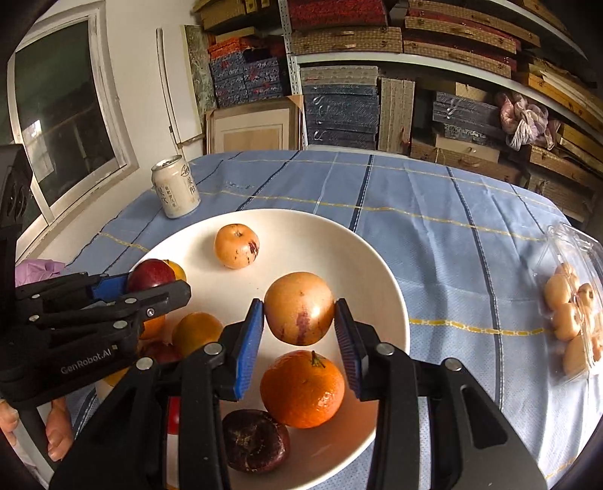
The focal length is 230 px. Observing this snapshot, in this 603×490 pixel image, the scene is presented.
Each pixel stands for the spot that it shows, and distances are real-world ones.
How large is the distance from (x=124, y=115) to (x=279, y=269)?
4.259ft

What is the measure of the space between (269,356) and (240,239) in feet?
0.34

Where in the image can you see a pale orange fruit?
[236,246]

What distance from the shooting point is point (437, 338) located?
0.491 ft

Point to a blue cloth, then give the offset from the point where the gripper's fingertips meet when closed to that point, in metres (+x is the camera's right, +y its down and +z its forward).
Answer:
(433,196), offset (0.206, -0.115, 0.175)

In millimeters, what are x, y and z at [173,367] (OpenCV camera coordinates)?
(-46, 44, 68)

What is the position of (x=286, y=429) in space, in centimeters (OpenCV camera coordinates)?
(-0.7, 10.0, 9.8)

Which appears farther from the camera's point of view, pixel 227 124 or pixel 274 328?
pixel 227 124

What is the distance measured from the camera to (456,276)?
0.19m

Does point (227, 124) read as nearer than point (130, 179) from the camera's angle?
No

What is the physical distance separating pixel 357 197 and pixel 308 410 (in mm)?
284

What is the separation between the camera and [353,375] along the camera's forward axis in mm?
73

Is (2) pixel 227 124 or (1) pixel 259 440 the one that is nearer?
(1) pixel 259 440

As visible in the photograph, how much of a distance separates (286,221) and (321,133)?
1088mm

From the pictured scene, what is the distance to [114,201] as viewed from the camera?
88.4cm

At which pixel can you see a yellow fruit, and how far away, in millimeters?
(300,308), 105 millimeters

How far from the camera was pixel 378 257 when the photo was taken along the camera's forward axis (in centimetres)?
17.1

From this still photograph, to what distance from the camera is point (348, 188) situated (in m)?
0.34

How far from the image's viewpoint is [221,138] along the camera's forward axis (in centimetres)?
124.7

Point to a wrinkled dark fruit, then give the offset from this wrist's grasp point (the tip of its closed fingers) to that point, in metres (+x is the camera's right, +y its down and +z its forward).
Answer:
[255, 440], offset (-0.023, 0.065, -0.041)

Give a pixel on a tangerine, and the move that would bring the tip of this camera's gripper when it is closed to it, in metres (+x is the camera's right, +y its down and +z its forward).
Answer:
(302,389), offset (0.001, 0.032, -0.033)

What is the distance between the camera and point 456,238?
0.758 ft
